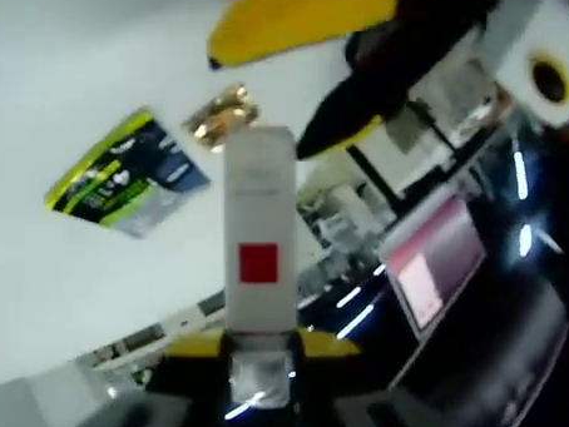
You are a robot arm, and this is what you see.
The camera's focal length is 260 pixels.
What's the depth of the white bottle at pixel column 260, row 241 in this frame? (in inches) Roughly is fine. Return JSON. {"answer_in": 4}
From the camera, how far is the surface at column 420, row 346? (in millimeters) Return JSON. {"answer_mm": 2959}
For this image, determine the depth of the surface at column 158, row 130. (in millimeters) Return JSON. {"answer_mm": 180}
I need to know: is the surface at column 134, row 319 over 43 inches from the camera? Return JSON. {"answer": false}
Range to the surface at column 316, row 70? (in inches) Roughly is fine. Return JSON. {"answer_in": 9}
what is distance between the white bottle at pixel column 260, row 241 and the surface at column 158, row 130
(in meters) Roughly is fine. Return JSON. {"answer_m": 0.14}
